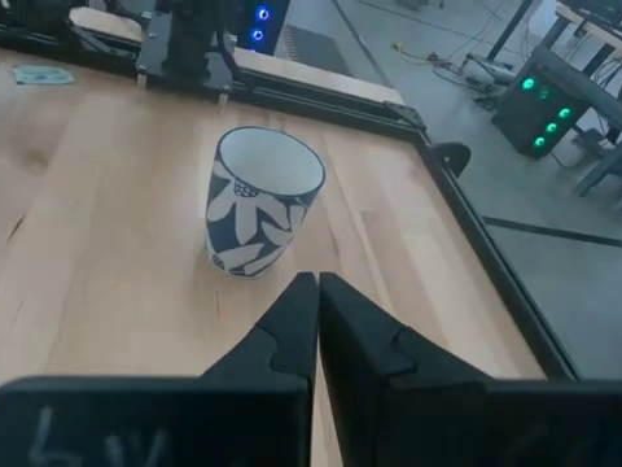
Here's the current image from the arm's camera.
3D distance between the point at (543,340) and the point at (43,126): 552 millimeters
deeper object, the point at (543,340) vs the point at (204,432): the point at (543,340)
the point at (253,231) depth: 314 millimeters
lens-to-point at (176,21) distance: 514 millimeters
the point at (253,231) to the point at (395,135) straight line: 436 millimeters
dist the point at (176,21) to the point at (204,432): 580 millimeters
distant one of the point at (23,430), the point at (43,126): the point at (43,126)
